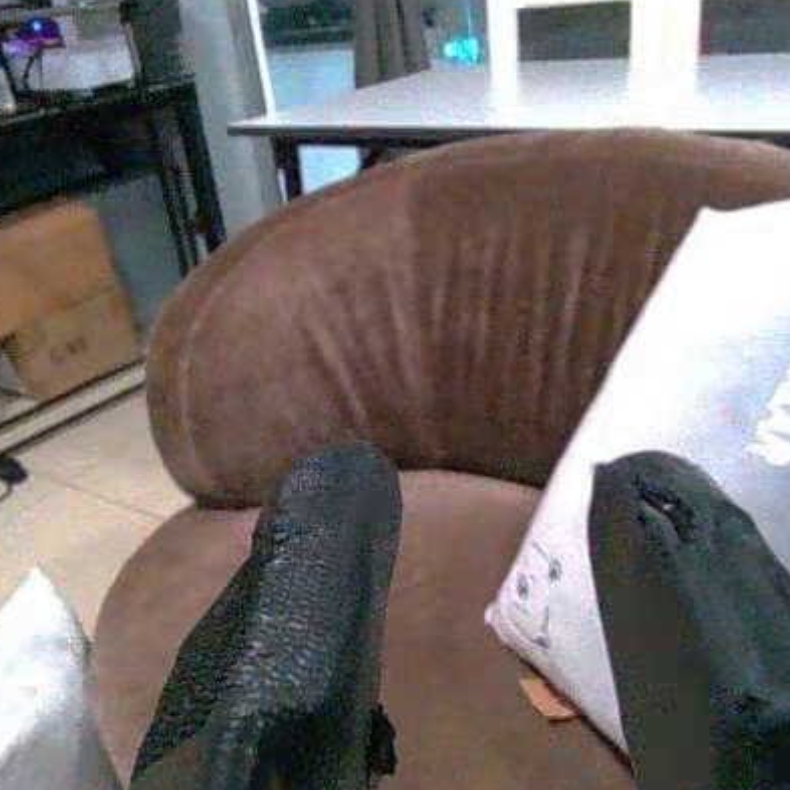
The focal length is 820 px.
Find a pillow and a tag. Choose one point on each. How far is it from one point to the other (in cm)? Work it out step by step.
Pillow: at (784, 360), depth ~ 52.1 cm
Tag: at (551, 706), depth ~ 64.6 cm
Offset across the image ~ 29.3 cm
Depth offset = 64.6 - 52.1 = 12.5 cm
Distance = sqrt(offset across the image**2 + depth offset**2) = sqrt(29.3**2 + 12.5**2) = 31.9 cm
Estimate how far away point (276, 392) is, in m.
0.95
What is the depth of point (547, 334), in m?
0.90
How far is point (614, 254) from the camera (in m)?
0.86
